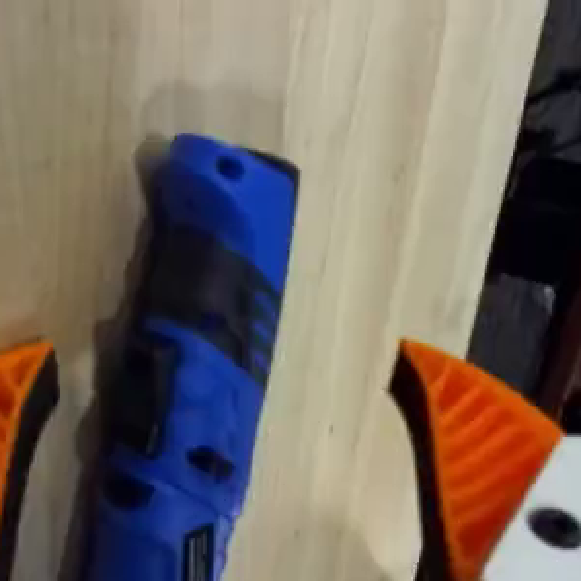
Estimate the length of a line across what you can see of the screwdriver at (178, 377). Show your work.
Actual span ≈ 4.1 cm
Edges: (122, 366), (264, 394)
Span in the image = √((264 − 122)² + (394 − 366)²) = 145 px
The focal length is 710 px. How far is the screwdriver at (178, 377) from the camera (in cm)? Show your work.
Depth = focal length × actual span ÷ span in the image = 710 × 4.1 ÷ 145 = 20.1 cm
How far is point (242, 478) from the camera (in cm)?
20.5
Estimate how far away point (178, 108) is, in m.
0.20
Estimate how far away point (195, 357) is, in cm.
19.1
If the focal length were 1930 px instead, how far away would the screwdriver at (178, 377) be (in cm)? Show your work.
Depth = focal length × actual span ÷ span in the image = 1930 × 4.1 ÷ 145 = 54.6 cm
